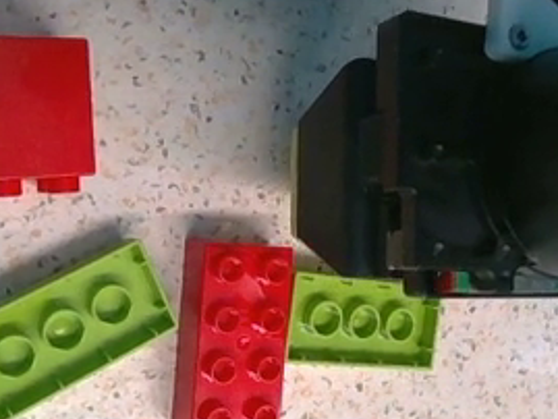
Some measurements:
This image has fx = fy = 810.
Query: How far does the camera sit from the red brick @ (x=235, y=339)? Tell me briefly.
Result: Around 26.2 centimetres.
Query: distance from camera to the point at (x=413, y=270)? Tell me briefly.
Result: 18.8 centimetres or so.
Query: Say the depth of the short green brick @ (x=361, y=322). Tell me briefly.
Result: Its depth is about 29.7 centimetres.
